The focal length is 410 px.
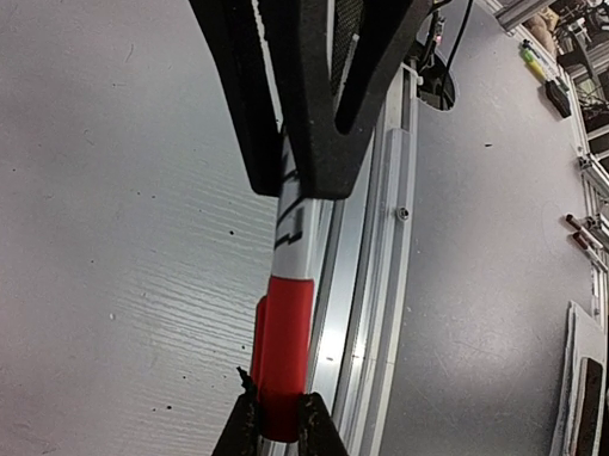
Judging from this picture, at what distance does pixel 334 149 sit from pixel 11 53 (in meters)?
0.26

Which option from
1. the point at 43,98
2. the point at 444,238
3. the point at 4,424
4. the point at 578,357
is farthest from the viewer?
the point at 578,357

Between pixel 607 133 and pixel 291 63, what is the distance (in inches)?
105.67

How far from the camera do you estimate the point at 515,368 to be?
385 mm

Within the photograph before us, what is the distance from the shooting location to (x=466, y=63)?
18.73 inches

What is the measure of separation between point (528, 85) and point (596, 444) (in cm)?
57.8

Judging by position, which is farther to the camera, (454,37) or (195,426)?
(454,37)

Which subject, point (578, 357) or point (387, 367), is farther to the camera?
point (578, 357)

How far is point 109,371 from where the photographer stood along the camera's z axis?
0.21 metres

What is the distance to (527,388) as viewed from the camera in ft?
1.28

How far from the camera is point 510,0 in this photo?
57.4cm

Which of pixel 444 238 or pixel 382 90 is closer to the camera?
pixel 382 90

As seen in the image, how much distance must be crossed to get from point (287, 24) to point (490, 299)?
38.1cm

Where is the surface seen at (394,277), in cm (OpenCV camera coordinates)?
(7.2, 4.0, 31.8)

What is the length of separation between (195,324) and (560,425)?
47.0cm

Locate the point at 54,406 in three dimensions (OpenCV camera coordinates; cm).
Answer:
(-14.1, 10.5, 18.8)

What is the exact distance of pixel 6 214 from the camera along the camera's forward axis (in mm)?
196

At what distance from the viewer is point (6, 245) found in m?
0.19

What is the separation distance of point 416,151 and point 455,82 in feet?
0.48

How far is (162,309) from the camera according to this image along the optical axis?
236 mm

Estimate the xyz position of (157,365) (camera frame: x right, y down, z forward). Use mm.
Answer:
(-88, 84, 226)

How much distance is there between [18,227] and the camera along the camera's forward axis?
19.9 centimetres

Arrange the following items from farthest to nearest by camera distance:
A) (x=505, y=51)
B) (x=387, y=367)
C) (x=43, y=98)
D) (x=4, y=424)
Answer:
(x=505, y=51) → (x=387, y=367) → (x=43, y=98) → (x=4, y=424)
